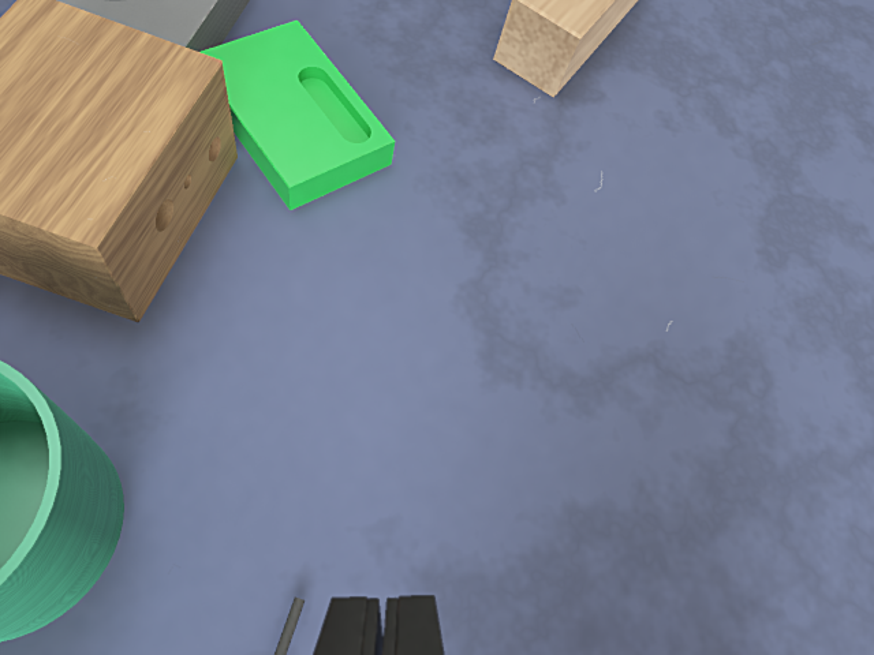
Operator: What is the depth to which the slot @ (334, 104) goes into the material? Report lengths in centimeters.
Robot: 0.7
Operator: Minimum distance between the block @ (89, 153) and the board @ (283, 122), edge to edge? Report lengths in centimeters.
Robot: 0.5
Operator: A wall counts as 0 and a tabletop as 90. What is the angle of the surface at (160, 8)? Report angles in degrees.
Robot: 90
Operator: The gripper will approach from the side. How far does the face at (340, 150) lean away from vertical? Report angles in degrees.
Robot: 90
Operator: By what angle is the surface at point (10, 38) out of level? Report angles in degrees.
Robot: 0
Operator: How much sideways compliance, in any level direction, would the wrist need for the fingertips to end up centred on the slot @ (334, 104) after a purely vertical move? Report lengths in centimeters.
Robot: 20.7
